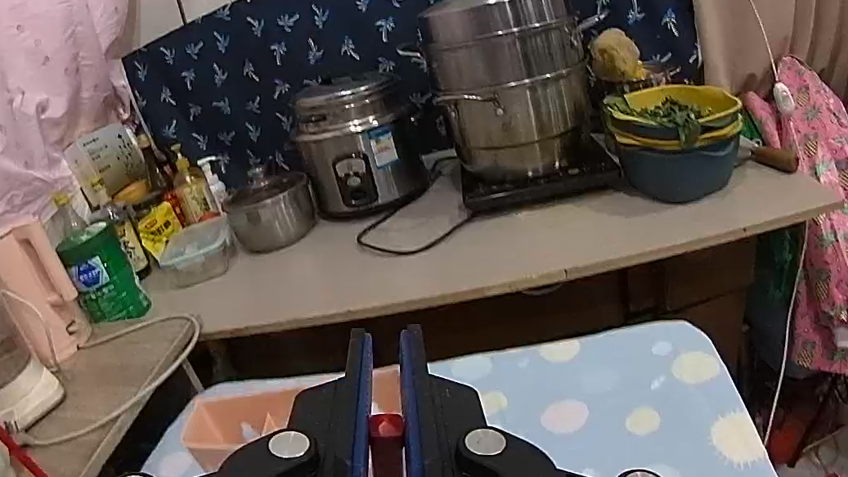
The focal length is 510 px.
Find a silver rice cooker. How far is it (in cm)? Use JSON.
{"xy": [354, 133], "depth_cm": 93.6}
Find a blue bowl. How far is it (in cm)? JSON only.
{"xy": [659, 174], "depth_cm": 70.2}
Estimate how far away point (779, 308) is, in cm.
73.1
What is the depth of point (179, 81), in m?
1.226
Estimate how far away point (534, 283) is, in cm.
66.0
